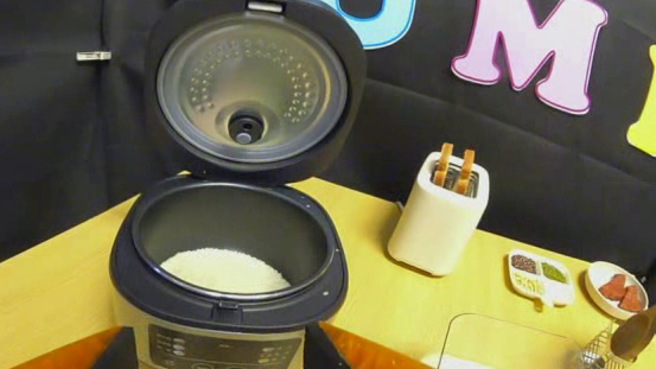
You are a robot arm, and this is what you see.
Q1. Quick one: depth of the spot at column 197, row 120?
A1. about 409 millimetres

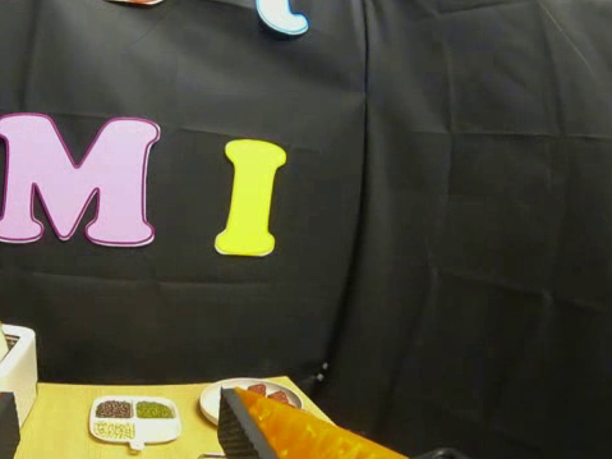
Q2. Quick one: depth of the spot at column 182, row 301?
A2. about 898 millimetres

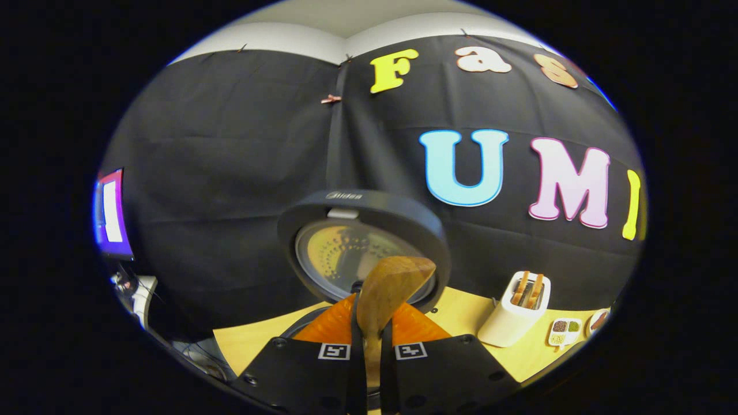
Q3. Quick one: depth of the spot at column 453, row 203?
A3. about 648 millimetres

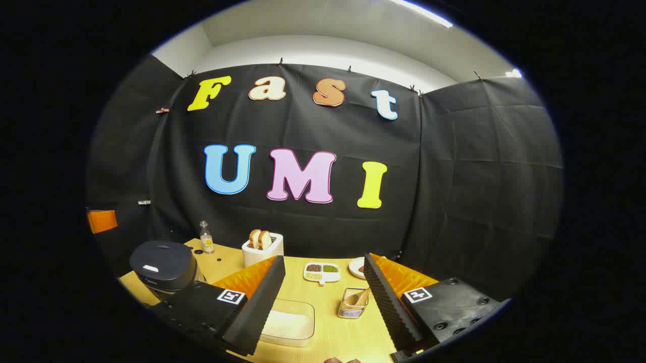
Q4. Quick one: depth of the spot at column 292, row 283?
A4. about 522 millimetres

